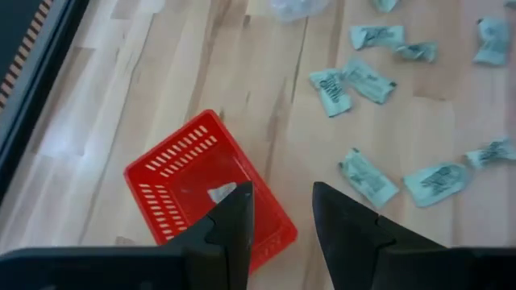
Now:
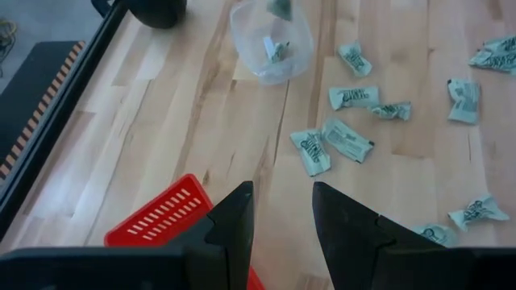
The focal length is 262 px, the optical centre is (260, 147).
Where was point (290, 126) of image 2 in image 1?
[308, 66]
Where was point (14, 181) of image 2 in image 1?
[16, 119]
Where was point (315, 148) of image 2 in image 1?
[335, 88]
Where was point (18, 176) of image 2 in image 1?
[21, 113]
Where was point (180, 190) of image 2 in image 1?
[197, 127]
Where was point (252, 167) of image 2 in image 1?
[269, 108]
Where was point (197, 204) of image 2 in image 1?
[213, 142]
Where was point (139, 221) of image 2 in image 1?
[156, 158]
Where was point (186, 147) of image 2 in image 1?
[198, 85]
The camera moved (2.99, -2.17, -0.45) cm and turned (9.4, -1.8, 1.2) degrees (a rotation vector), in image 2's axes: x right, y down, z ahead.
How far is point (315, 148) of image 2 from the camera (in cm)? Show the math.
Match in image 1: (335, 88)
Lens distortion: small
Corrected for the turn = (335, 88) rotated by (-9.4, 1.8, -1.2) degrees = (341, 130)
Shift in x = 341 - 315 = 26 px
Pixels from centre = 341 - 260 = 81 px
Depth = (focal length * move right - pixels from centre * move ahead) / shift = (262 * 2.99 - 81 * (-0.45)) / 26 = (783.38 - (-36.45)) / 26 = 819.83 / 26 = 31.5 cm
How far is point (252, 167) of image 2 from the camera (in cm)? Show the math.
Match in image 1: (269, 108)
Lens distortion: small
Corrected for the turn = (269, 108) rotated by (-9.4, 1.8, -1.2) degrees = (277, 151)
Shift in x = 277 - 252 = 25 px
Pixels from centre = 277 - 260 = 17 px
Depth = (focal length * move right - pixels from centre * move ahead) / shift = (262 * 2.99 - 17 * (-0.45)) / 25 = (783.38 - (-7.65)) / 25 = 791.03 / 25 = 31.6 cm
